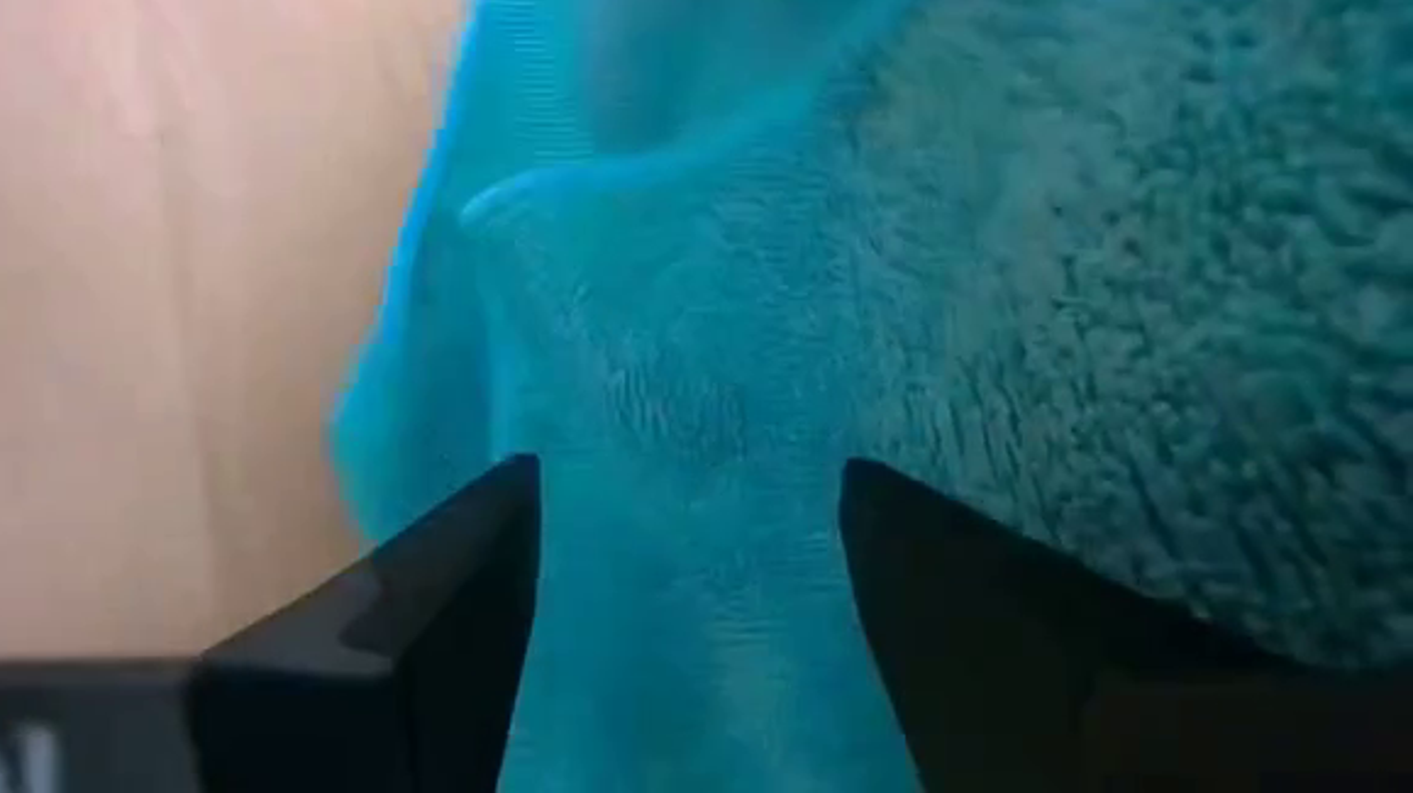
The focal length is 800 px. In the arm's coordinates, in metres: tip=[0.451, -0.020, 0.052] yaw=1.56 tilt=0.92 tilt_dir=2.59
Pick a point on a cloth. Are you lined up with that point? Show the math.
Cloth: at (916, 191)
Where the gripper would land, going straight down: (627, 514)
Offset right in the image ~ 0.014 m
Offset up in the image ~ 0.037 m
Image right, in the arm's axes = (cos(yaw), sin(yaw)) = (cos(1.56), sin(1.56)) = (0.011, 1.000)
Image up, in the arm's axes = (-sin(yaw), cos(yaw)) = (-1.000, 0.011)
Move = offset right * image right + offset up * image up = 0.014 * (0.011, 1.000) + 0.037 * (-1.000, 0.011) = (-0.037, 0.014) m
New position = tip + move = (0.451, -0.020) + (-0.037, 0.014) = (0.414, -0.006) m
Distance to move = sqrt((-0.037)**2 + 0.014**2) = 0.040 m
Lined up (within 0.02 m)? 0.040 >= 0.02, so no
